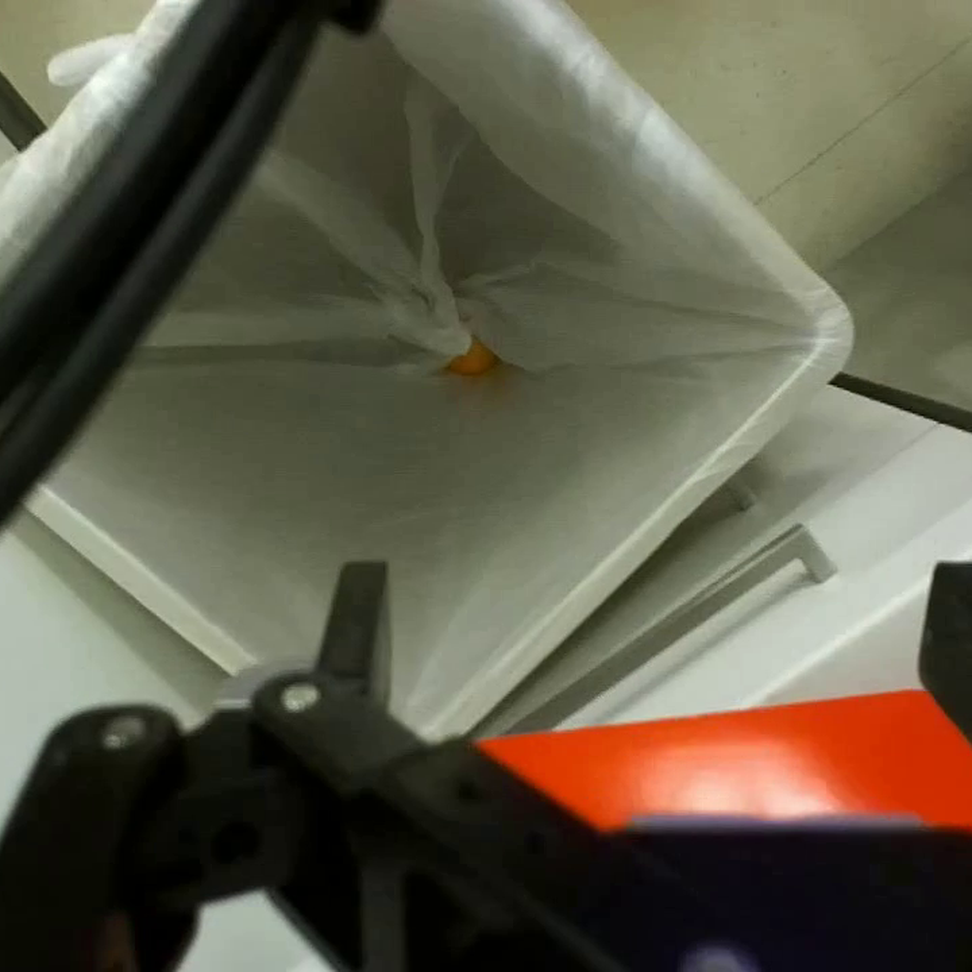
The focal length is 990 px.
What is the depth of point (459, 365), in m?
1.093
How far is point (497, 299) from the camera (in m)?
0.977
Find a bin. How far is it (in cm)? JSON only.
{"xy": [486, 204], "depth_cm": 86.1}
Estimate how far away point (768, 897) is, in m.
0.087
